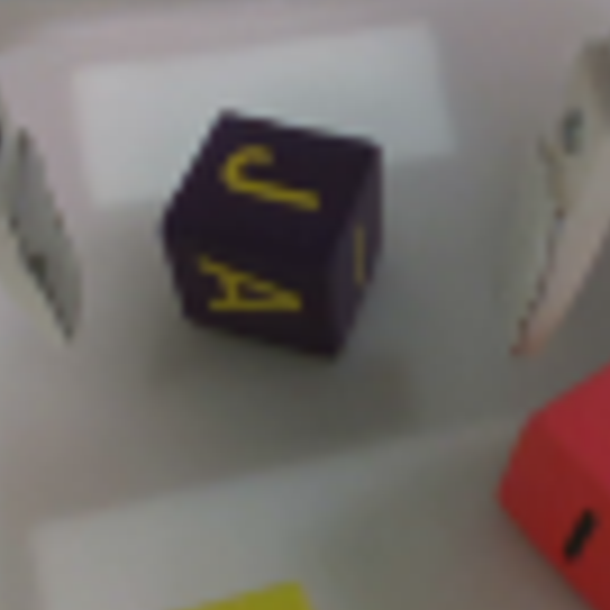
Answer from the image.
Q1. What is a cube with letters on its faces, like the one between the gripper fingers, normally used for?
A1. It is normally used as a toy for playing, stacking or learning letters.

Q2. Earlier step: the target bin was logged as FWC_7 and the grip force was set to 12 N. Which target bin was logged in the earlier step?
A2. The target bin was logged as FWC_7.

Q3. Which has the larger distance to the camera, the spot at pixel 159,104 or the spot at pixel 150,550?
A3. the spot at pixel 159,104

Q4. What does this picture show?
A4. A dark purple cube with yellow markings, including J and A, sits on a pale surface between two gripper fingers, with part of a red block at the right and a bit of something yellow at the bottom.

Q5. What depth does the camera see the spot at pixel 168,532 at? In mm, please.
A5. 185 millimeters

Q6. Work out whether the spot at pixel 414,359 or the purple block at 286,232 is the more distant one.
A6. the spot at pixel 414,359

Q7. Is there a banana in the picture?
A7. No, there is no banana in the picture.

